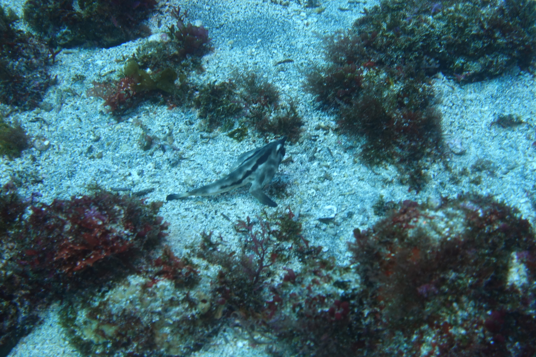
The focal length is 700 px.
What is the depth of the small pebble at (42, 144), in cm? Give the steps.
Edge pixels: (32, 144), (50, 144)
True size ≈ 3.7 cm
Size in pixels = 50 - 32 = 18 px
Depth = focal length * true size / size in pixels = 700 * 3.7 / 18 = 143.9 cm
